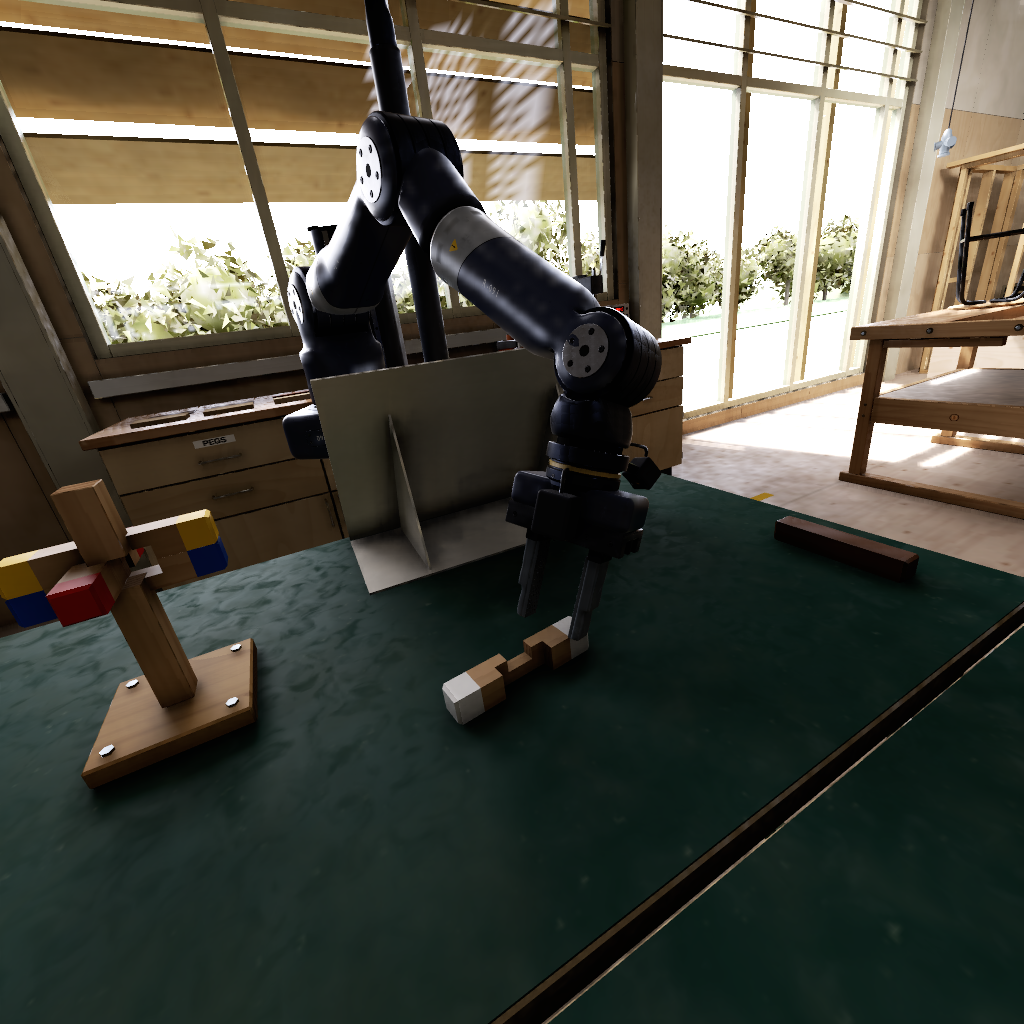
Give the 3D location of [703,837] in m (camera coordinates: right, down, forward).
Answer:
(0.115, 0.195, 0.277)

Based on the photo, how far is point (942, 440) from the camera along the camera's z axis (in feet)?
10.08

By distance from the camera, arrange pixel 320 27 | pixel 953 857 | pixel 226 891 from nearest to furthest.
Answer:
1. pixel 953 857
2. pixel 226 891
3. pixel 320 27

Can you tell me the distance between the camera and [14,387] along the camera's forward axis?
197.3cm

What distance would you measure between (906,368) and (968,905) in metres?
7.13

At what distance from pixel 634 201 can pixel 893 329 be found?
5.910 feet

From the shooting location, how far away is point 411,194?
45.5 cm

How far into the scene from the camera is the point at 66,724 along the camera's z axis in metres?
0.43

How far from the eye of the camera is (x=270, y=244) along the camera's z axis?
2.37 meters

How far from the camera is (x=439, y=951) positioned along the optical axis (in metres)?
0.24

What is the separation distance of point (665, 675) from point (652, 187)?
3667 mm

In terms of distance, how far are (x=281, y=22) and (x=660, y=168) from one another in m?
2.28

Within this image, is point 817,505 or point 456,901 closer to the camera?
point 456,901

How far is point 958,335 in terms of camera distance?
81.60 inches

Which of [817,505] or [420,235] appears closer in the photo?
[420,235]

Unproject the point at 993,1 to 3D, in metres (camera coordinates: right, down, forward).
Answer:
(4.535, -4.808, 4.350)

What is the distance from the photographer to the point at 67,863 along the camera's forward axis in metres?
0.31

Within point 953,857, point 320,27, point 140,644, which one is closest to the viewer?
point 953,857

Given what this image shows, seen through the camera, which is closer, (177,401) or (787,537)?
(787,537)

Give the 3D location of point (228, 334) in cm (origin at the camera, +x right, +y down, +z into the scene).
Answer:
(-147.2, -92.2, 239.9)

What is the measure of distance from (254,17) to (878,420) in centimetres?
362.4

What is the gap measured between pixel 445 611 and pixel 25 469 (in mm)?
2731

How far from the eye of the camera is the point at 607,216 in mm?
3198
